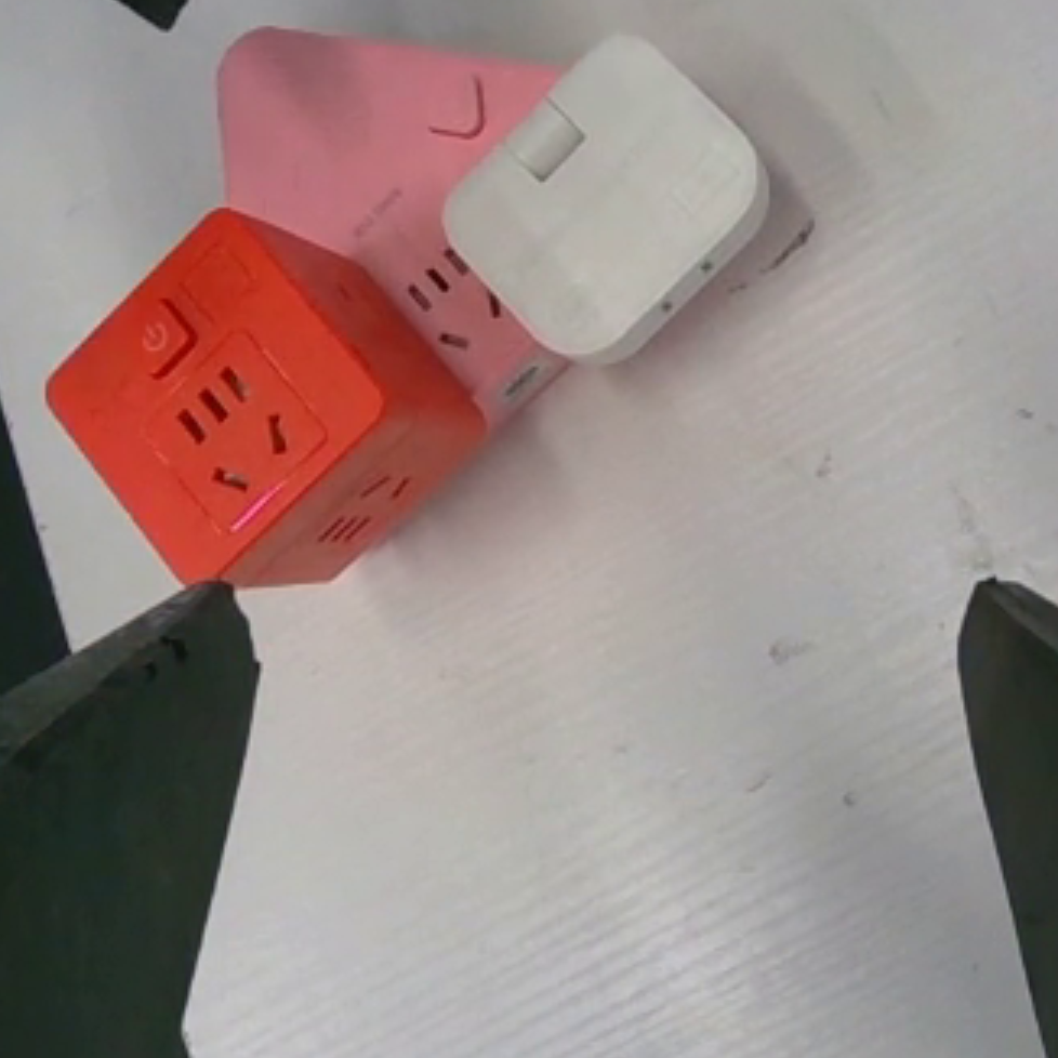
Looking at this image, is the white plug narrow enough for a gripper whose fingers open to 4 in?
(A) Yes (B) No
(A)
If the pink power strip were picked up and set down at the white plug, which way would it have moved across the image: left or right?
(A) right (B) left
(A)
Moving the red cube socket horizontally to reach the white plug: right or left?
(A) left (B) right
(B)
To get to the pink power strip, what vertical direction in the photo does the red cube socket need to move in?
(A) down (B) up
(B)
